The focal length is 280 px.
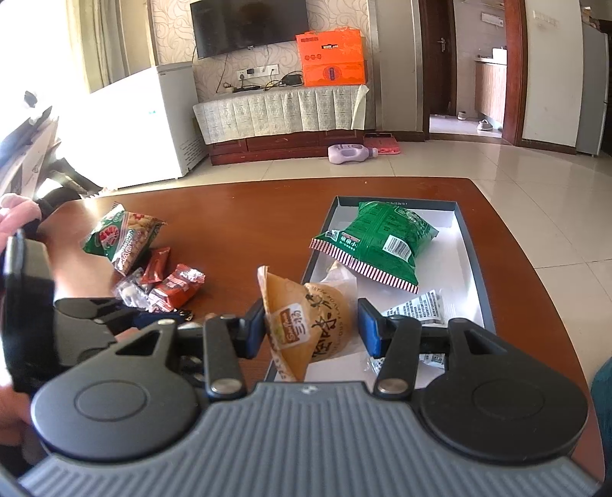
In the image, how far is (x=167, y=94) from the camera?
1586 millimetres

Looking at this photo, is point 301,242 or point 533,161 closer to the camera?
point 301,242

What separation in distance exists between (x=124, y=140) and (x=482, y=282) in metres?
2.273

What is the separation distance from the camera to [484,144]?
6.693ft

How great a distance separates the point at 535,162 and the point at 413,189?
82.98 inches

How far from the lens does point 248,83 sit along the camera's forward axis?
6.678 feet

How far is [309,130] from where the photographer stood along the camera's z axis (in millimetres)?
1825

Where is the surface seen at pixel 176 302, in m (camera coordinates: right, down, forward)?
(-0.152, 0.078, 0.288)

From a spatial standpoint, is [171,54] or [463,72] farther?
[463,72]

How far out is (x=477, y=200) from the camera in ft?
1.393

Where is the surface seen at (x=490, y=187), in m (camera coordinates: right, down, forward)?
(1.034, -0.265, 1.388)

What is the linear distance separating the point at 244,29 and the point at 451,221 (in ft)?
7.130

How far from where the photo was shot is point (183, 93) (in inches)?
70.21

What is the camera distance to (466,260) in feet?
0.925

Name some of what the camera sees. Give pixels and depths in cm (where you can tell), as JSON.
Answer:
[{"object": "bun packet", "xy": [310, 321], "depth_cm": 11.1}, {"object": "tray", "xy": [472, 244]}]

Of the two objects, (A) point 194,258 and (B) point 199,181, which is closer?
(A) point 194,258

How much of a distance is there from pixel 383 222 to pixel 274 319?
194 mm

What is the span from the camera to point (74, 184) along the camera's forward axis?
3.725ft
